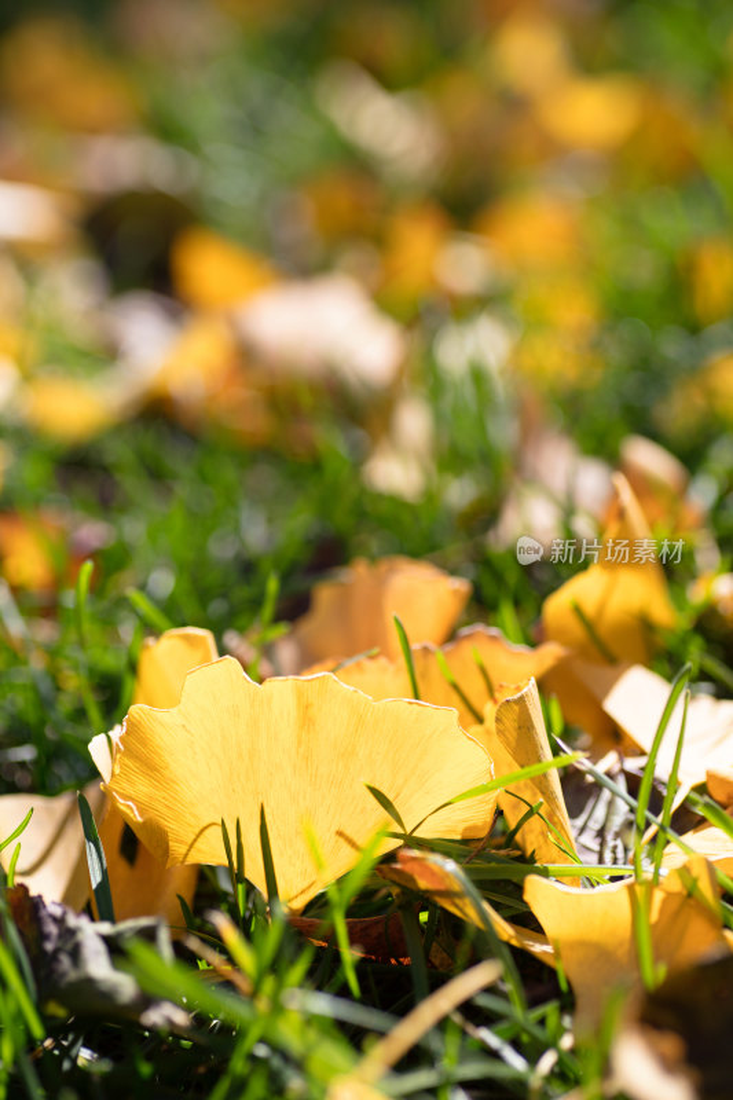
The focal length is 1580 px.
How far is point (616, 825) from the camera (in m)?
0.300
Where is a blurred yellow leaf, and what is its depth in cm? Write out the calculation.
Location: (614, 932)
Endpoints: (554, 948), (719, 905)
Apparent size = sqrt((719 - 554)^2 + (948 - 905)^2) = 171 px
Actual size ≈ 2.8 cm
Depth = focal length * actual size / apparent size = 1580 * 2.8 / 171 = 25.9 cm
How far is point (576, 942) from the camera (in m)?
0.261
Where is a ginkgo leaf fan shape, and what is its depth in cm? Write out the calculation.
Location: (290, 773)
Endpoints: (92, 754), (488, 776)
Apparent size = sqrt((488 - 92)^2 + (776 - 754)^2) = 397 px
Actual size ≈ 6.8 cm
Depth = focal length * actual size / apparent size = 1580 * 6.8 / 397 = 27.1 cm
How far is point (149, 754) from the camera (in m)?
0.270
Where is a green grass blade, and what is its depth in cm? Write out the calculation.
Location: (651, 767)
Endpoints: (637, 877), (684, 666)
Apparent size = sqrt((684 - 637)^2 + (877 - 666)^2) = 216 px
Actual size ≈ 3.9 cm
Depth = focal length * actual size / apparent size = 1580 * 3.9 / 216 = 28.5 cm
